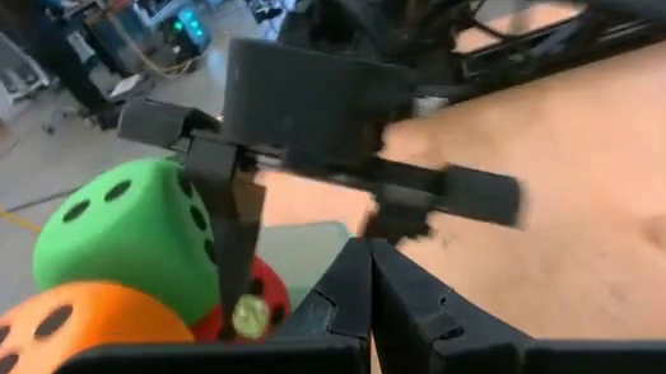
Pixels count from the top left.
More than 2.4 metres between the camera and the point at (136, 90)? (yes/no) yes
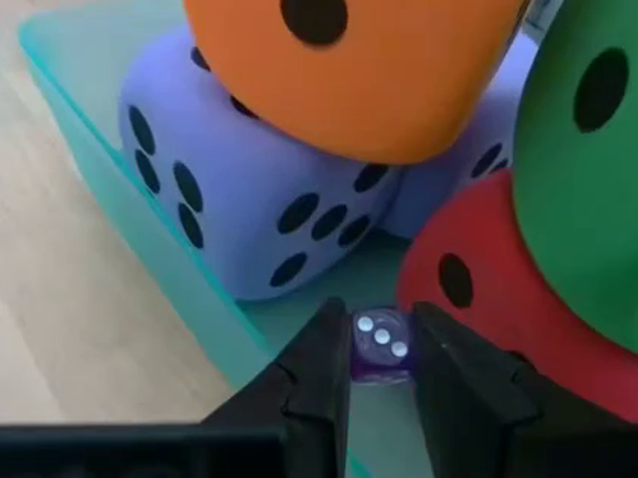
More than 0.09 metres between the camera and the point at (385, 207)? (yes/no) yes
